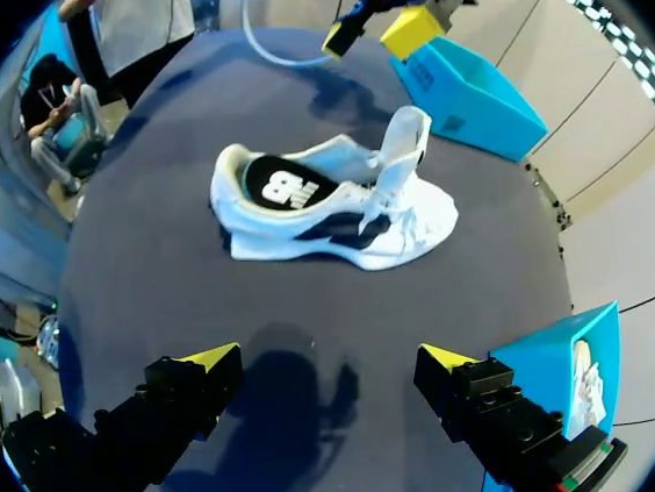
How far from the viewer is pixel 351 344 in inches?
9.87

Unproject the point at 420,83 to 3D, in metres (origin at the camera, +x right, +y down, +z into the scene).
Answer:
(0.202, -0.359, 0.421)

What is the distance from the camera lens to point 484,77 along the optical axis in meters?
0.508

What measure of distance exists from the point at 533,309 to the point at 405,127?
15.25 inches

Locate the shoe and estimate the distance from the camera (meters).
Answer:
(331, 206), 0.201 meters

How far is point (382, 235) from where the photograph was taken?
251 millimetres

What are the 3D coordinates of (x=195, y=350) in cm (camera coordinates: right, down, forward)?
(-14.4, 11.1, 22.0)

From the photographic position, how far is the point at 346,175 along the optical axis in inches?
9.82

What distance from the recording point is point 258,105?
38.0cm

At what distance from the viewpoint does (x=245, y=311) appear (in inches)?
9.73

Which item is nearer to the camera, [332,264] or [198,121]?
[332,264]

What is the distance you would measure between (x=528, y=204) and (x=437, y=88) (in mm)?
327

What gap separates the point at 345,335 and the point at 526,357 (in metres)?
0.313

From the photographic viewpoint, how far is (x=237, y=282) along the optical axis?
258mm

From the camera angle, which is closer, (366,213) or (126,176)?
(366,213)

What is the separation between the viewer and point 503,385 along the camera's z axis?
0.193 ft

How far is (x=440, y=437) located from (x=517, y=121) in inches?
23.07
